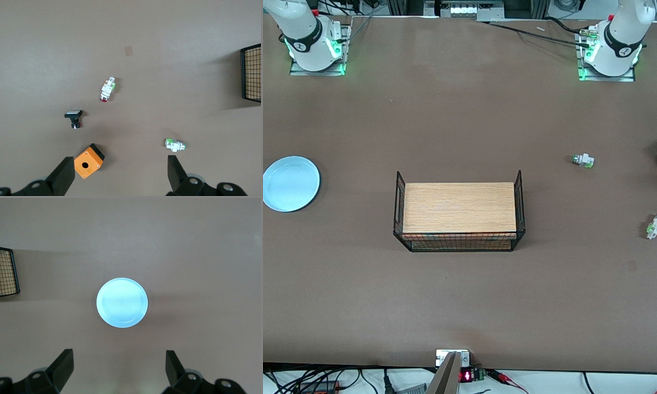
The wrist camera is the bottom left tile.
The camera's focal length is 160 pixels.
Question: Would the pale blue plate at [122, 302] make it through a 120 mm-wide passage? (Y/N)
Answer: N

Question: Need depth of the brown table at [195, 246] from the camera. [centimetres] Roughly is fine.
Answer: about 55 cm

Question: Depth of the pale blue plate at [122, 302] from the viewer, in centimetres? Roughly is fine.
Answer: about 59 cm

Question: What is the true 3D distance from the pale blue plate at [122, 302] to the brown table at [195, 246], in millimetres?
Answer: about 328 mm

